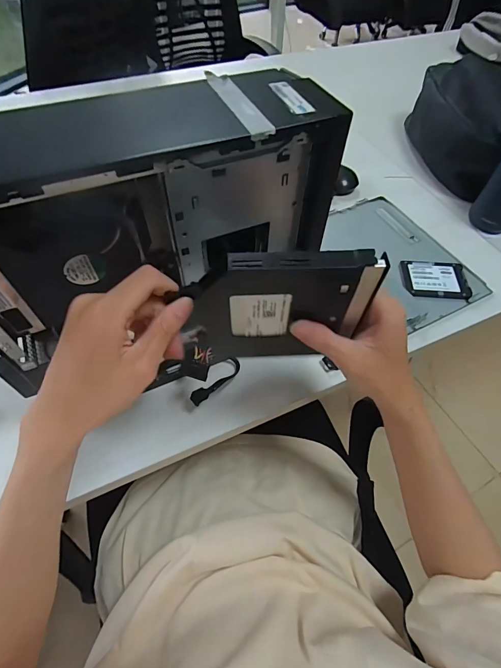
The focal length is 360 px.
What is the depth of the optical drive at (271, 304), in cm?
28.6
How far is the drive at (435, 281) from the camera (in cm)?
55.6
